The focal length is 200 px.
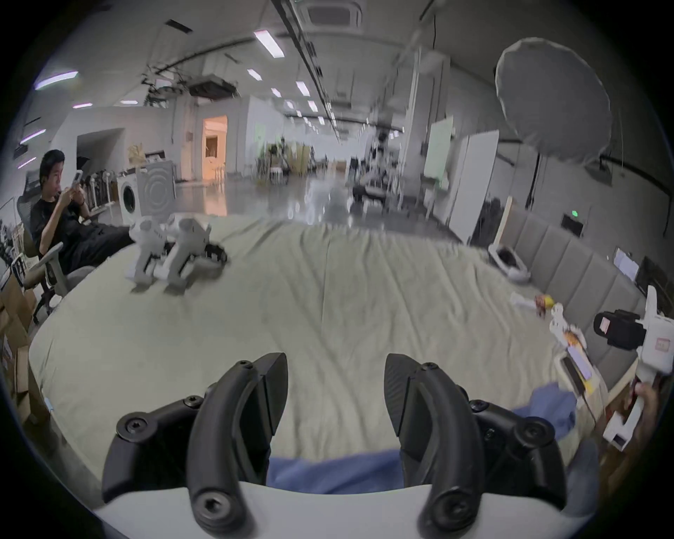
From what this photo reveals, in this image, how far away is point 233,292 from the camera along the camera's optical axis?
47.5 cm

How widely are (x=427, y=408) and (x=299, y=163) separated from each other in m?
7.04

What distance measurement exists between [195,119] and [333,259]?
25.632 ft

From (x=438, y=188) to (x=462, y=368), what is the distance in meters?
3.90

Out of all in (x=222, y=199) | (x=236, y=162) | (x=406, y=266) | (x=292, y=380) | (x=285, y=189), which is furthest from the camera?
(x=236, y=162)

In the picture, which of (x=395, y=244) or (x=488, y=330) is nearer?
(x=488, y=330)

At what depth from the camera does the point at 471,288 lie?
659mm

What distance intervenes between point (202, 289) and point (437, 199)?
14.565 feet

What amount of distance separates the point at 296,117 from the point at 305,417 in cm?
788.8

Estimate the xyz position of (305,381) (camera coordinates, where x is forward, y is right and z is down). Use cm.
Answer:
(30.8, -5.4, 19.1)

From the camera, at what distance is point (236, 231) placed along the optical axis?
818 mm

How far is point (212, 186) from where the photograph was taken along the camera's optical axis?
4.42 metres

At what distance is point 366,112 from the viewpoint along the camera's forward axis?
17.789 feet

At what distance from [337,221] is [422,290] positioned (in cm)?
240.1

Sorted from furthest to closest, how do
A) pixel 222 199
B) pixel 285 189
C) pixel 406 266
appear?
pixel 285 189
pixel 222 199
pixel 406 266

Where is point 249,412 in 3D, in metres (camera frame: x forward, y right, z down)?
(0.060, -0.034, 0.055)

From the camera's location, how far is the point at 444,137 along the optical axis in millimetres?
2951

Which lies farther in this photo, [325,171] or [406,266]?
[325,171]

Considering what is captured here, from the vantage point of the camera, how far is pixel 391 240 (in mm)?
952

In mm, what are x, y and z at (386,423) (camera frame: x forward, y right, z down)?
(253, 80, 246)

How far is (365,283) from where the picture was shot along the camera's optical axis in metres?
0.60

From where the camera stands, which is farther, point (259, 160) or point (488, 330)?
point (259, 160)

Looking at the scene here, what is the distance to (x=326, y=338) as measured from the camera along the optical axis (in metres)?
0.40
